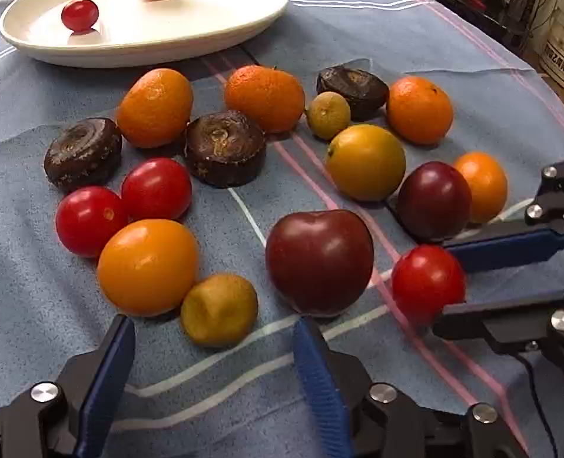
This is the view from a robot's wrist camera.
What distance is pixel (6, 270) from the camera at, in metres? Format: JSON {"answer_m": 0.119}
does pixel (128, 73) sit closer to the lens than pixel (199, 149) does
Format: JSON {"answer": false}
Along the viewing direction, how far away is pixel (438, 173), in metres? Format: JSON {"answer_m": 0.158}
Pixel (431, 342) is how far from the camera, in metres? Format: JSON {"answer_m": 0.140}
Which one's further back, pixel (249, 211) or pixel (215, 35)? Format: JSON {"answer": "pixel (215, 35)"}
